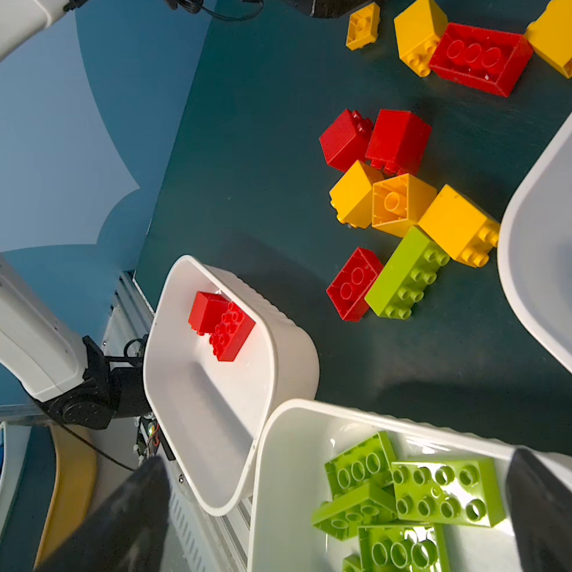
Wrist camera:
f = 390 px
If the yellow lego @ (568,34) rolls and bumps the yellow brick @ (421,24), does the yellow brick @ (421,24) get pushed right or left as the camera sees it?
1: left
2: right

1

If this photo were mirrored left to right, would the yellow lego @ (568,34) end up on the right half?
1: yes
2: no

2

